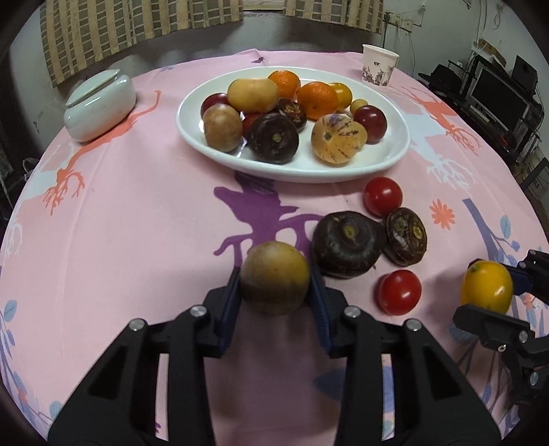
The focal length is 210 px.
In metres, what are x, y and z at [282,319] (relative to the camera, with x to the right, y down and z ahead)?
(0.005, 0.059, 0.114)

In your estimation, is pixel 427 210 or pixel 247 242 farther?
pixel 427 210

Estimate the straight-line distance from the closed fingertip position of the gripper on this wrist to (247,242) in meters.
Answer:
0.027

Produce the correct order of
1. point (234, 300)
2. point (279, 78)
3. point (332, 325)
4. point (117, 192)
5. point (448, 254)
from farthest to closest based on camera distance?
1. point (279, 78)
2. point (117, 192)
3. point (448, 254)
4. point (234, 300)
5. point (332, 325)

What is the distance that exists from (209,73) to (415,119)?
367 millimetres

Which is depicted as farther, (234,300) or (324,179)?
(324,179)

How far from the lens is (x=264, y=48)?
0.726m

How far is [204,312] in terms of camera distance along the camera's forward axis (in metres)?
0.076

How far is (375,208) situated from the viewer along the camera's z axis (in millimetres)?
145

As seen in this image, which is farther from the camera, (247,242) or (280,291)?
(247,242)

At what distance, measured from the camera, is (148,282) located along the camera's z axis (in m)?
0.119

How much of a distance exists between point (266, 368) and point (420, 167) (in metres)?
0.244

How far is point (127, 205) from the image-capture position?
0.495 feet

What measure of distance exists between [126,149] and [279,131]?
0.182 m

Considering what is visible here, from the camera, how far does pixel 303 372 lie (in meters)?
0.096

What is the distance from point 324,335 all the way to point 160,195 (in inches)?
6.14

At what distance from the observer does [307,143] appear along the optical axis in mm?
195

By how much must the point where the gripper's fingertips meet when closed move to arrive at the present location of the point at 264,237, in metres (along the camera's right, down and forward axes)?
(-0.007, -0.021, 0.010)

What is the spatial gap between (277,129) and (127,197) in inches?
5.60

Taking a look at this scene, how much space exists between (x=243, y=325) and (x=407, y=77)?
65.7 cm

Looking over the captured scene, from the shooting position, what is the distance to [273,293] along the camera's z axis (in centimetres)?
9.8

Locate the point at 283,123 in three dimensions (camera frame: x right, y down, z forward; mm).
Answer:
(7, -73, 151)

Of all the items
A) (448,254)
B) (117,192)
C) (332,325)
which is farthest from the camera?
(117,192)

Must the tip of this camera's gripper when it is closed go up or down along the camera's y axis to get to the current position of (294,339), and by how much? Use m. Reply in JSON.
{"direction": "down", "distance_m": 0.035}

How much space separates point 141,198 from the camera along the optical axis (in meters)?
0.155

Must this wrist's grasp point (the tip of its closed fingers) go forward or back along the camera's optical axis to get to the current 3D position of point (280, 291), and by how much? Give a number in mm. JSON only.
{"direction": "back", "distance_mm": 33}

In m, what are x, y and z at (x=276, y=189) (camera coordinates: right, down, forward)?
(0.001, -0.022, 0.165)
